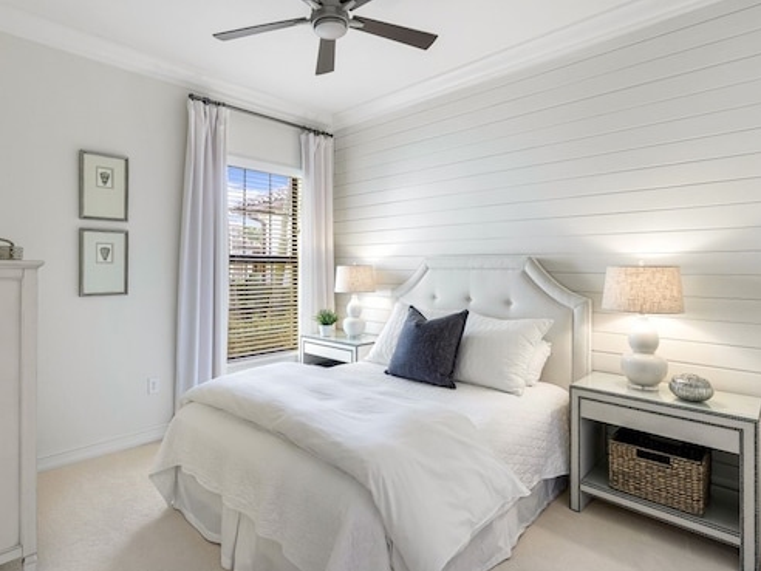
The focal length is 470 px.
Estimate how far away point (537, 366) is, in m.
2.816
